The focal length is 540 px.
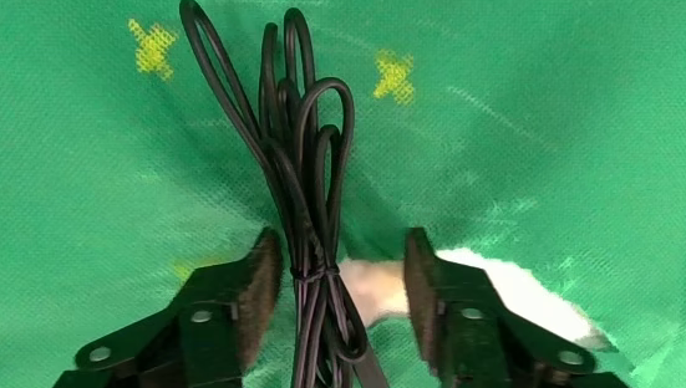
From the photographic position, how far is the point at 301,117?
0.139 meters

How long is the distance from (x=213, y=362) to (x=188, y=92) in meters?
0.076

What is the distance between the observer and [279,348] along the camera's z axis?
16.0cm

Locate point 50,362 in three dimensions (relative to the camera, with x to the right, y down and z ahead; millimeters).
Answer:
(-87, 50, 152)

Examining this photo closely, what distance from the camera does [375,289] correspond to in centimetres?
15.9

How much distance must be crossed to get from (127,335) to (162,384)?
1.3 cm

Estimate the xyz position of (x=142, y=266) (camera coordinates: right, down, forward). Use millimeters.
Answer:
(-58, 21, 151)

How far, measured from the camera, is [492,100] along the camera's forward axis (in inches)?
6.03

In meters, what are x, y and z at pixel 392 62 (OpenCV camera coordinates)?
(0.013, -0.035, 0.148)

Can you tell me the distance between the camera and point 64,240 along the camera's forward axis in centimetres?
14.6

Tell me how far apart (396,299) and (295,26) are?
81 millimetres

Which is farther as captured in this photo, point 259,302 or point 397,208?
point 397,208

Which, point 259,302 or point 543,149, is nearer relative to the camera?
point 259,302

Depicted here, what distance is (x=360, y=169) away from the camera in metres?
0.152

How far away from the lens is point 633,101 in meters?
0.159

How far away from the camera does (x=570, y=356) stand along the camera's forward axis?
108mm

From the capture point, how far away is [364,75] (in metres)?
0.147

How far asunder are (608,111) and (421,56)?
0.183 ft

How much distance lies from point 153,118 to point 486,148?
0.091m

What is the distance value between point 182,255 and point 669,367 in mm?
158
